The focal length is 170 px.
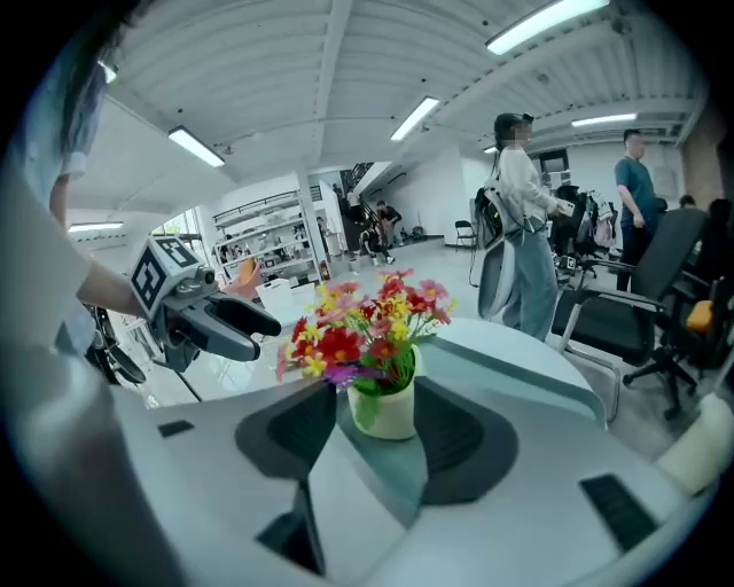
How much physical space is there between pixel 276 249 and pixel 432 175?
415.7cm

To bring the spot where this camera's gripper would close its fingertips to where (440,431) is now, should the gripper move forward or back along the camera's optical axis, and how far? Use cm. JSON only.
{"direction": "back", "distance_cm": 3.4}

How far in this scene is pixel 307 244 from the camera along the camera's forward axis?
338.9 cm

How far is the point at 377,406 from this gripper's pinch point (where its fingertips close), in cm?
8.1

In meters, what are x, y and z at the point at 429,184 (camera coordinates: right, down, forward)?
(1.518, -2.855, 4.053)

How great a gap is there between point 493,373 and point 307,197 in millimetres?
4009

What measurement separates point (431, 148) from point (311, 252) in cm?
377.4

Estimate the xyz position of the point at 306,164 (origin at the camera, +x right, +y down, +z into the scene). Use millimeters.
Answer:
(-1405, -2726, 3102)

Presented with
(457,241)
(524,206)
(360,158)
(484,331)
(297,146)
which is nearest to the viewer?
(484,331)

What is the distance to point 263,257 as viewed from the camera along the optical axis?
3.135m

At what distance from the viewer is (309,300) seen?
147.0cm

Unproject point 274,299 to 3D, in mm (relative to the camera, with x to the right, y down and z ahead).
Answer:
(-836, 73, 1370)

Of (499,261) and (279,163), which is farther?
(279,163)

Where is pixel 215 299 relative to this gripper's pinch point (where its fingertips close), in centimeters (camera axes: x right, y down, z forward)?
(-19.8, -4.2, 7.4)

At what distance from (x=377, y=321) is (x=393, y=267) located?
350.9cm

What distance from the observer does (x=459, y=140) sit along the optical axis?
2.985m

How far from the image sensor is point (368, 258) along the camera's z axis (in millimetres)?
4133

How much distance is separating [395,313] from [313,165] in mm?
4253

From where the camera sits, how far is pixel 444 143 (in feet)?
10.337

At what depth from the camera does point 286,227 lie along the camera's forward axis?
3.143 metres

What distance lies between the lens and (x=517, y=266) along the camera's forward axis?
81.9cm

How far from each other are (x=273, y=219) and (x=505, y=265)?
358.8cm

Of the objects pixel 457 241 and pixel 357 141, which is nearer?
pixel 357 141

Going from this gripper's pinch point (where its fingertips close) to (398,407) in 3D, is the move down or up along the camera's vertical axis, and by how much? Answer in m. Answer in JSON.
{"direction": "down", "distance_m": 0.068}

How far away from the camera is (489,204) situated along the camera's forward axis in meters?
0.861

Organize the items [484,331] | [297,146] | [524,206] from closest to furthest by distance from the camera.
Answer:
[484,331] < [524,206] < [297,146]

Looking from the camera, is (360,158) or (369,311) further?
(360,158)
